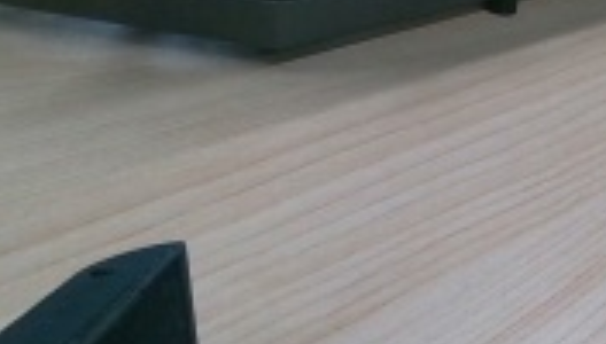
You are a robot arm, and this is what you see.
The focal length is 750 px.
- I'm checking: the point at (1, 225) further than 50 cm from the camera?
= nope
- how much farther is the point at (67, 111) compared to the point at (359, 290)
Give it in centimeters. Leave out the unit.
= 6.9
- Depth estimate for the point at (576, 111), please. Give it in centimeters. Leave out the unit.
= 28.7
- Checking: how far is the point at (318, 122) from my camera right now, in centimeters? Leave out the unit.
= 27.5
- From where this photo was taken, how far away is the point at (87, 249), in centimeters? Leave out the unit.
= 22.0
- More than 10 cm between the camera and the point at (469, 228)?
= yep
